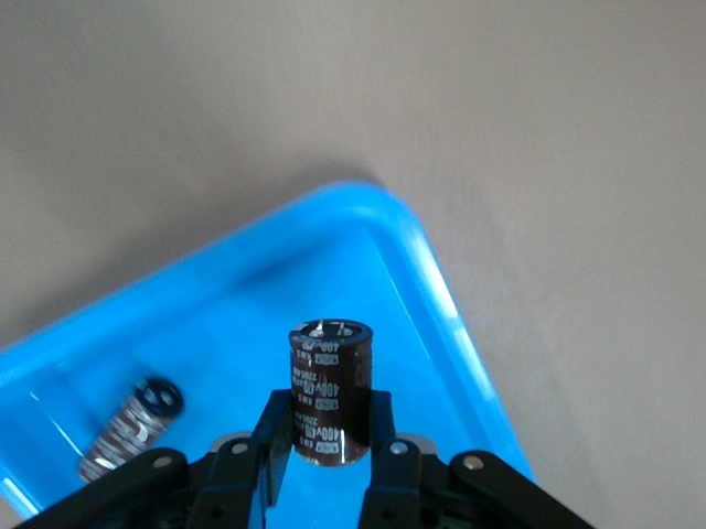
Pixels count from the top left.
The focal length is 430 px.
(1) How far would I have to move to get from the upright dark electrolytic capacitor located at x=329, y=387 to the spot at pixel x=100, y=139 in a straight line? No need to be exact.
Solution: 17 cm
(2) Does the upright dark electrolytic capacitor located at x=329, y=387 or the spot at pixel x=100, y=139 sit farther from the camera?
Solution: the spot at pixel x=100, y=139
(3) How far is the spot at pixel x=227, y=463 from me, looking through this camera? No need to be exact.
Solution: 11 cm
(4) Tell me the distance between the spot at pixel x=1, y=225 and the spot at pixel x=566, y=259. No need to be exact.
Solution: 30 cm
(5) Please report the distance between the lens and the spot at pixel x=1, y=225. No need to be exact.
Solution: 22 cm
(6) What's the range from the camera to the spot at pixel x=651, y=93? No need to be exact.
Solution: 22 cm
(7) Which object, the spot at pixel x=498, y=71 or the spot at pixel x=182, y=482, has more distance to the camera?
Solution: the spot at pixel x=498, y=71
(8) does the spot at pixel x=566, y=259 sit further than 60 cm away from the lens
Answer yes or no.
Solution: no
